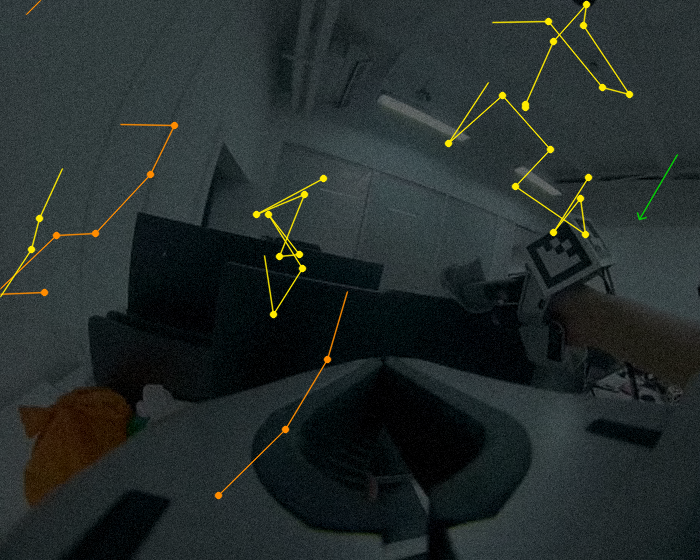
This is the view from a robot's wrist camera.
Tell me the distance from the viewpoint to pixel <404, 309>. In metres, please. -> roughly 0.30 m
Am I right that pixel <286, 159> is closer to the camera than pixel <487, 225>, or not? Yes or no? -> yes
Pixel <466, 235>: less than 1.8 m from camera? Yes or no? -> no
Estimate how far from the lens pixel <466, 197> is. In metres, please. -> roughly 3.12 m
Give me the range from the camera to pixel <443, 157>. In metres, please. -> roughly 2.92 m
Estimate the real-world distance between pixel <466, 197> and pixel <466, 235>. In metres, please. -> roughly 0.61 m
